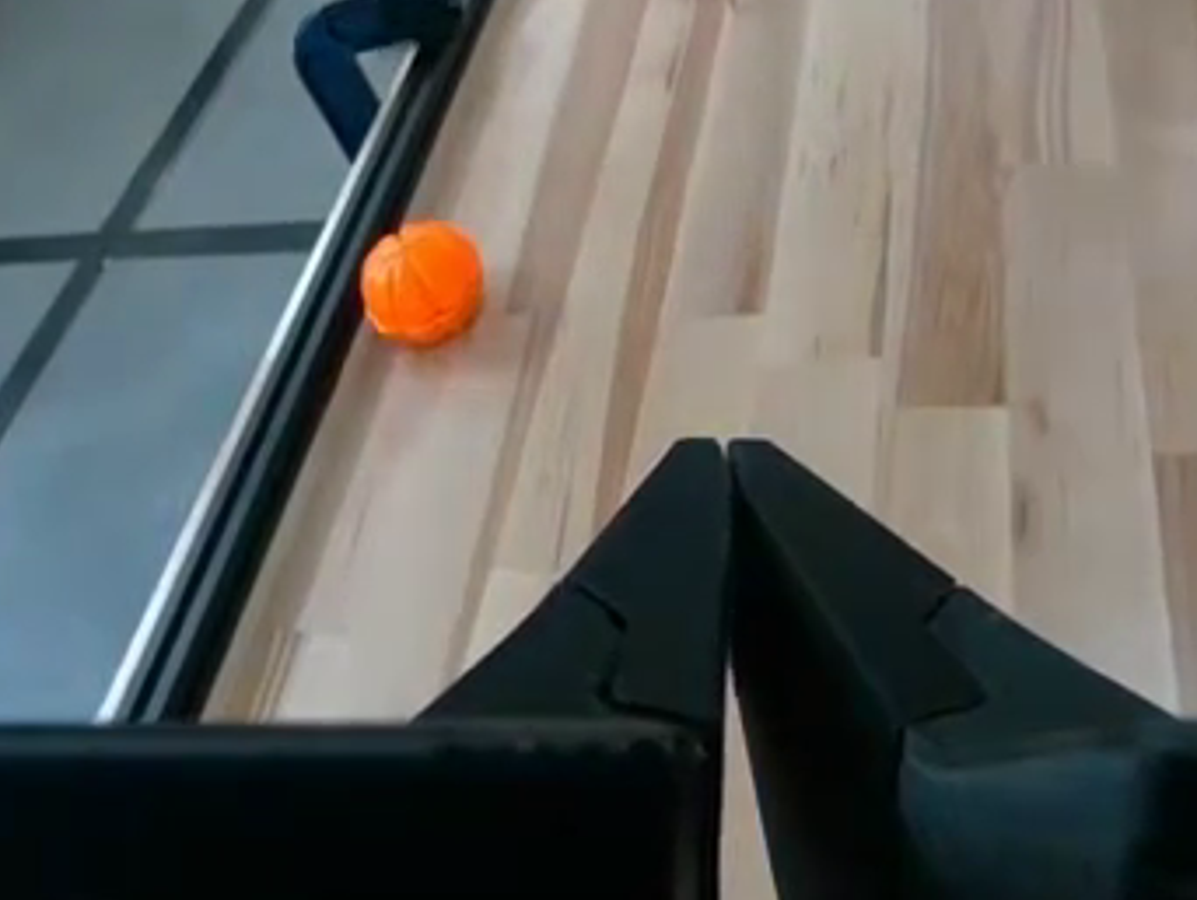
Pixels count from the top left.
[request] Estimate the orange fruit's real width, not how big it looks in the image. (Unit: centimeters) Format: JSON
[reply] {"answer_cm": 4.9}
[request] What's the distance from my viewpoint to the orange fruit? (Unit: centimeters) Format: JSON
[reply] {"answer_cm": 46.9}
